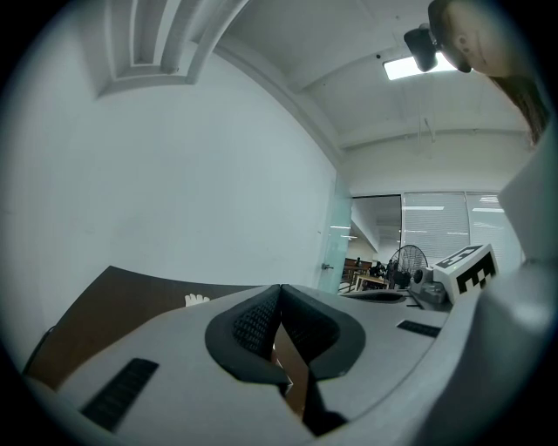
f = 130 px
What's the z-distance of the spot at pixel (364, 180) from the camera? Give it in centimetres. 258.3 centimetres
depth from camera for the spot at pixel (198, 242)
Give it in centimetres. 78.1 centimetres
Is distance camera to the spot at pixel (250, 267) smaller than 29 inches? no
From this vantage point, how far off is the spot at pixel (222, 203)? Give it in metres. 0.902 metres
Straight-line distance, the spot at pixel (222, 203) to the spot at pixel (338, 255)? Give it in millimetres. 2137 millimetres
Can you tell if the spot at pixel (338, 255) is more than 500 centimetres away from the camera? no
